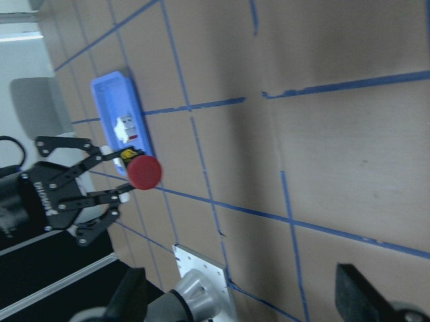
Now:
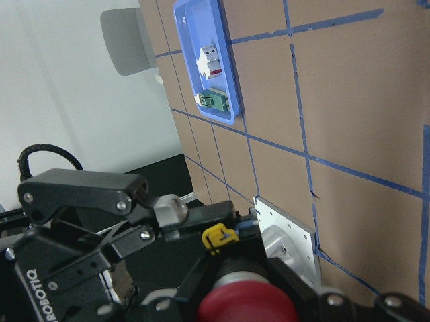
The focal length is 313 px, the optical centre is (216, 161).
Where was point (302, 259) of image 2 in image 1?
[219, 294]
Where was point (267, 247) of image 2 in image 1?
[186, 291]
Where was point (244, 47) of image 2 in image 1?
[155, 118]
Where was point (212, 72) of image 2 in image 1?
[130, 137]
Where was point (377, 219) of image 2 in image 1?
[265, 245]
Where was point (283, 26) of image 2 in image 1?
[184, 104]
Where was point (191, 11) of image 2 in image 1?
[108, 87]
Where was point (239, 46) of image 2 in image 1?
[151, 117]
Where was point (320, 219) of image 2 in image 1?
[227, 254]
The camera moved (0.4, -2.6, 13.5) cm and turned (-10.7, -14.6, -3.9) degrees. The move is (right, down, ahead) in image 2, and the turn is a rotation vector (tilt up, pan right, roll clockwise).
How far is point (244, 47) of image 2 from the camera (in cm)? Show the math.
In image 1: (155, 118)
Lens distortion: small
With the camera's turn undone = (155, 118) rotated by (10.7, 14.6, 3.9) degrees = (240, 56)
Parallax in y = 56 - 47 = 9 px, too small to triangulate
Depth by eye ~ 69.3 cm
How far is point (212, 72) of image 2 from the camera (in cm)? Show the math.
In image 1: (130, 137)
Lens distortion: small
With the camera's turn undone = (130, 137) rotated by (10.7, 14.6, 3.9) degrees = (214, 75)
Parallax in y = 75 - 72 = 3 px, too small to triangulate
Depth by eye ~ 81.9 cm
